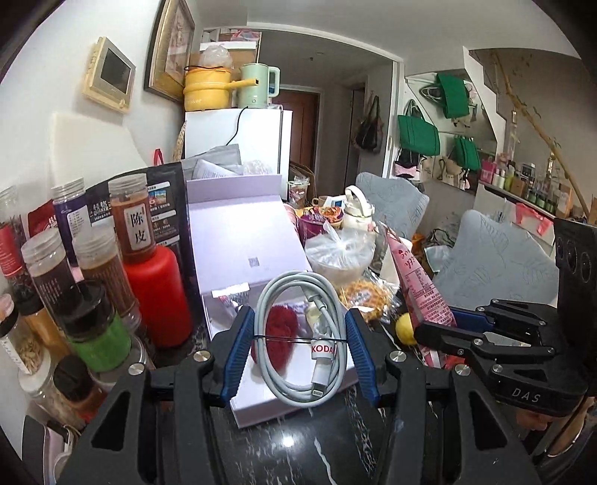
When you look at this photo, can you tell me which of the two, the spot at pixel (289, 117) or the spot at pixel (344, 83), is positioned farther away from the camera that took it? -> The spot at pixel (344, 83)
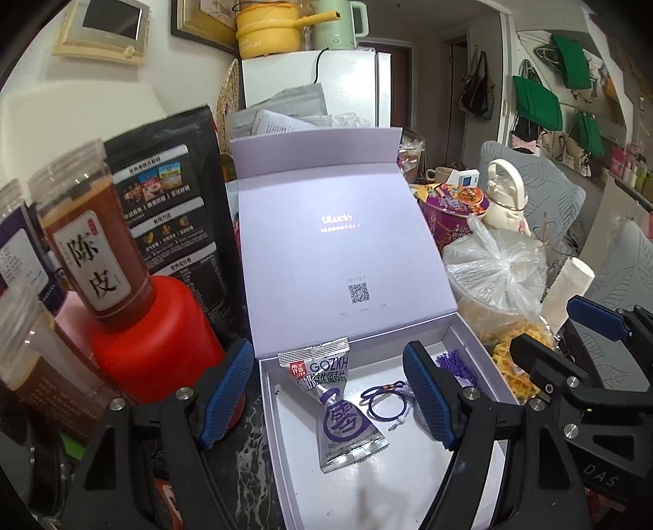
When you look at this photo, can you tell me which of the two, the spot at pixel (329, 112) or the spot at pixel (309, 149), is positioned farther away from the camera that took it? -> The spot at pixel (329, 112)
